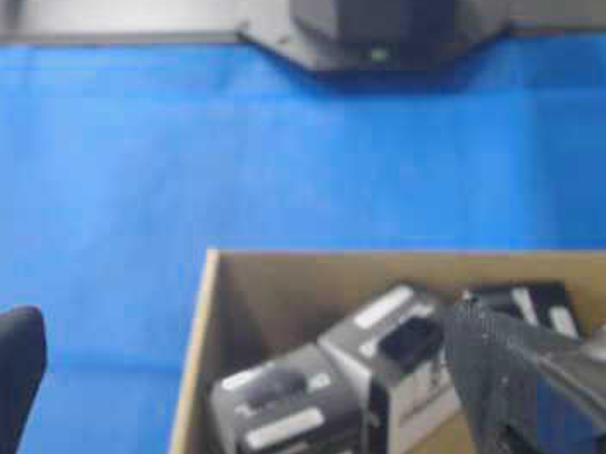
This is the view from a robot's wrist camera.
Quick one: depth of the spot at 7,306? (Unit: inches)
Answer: 24.3
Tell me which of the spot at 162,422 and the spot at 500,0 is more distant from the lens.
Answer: spot at 500,0
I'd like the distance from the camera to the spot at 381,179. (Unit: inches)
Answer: 27.6
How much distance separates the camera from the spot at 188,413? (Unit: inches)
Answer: 18.3
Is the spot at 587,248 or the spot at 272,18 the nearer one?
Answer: spot at 587,248
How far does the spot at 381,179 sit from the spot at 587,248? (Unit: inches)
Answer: 5.2
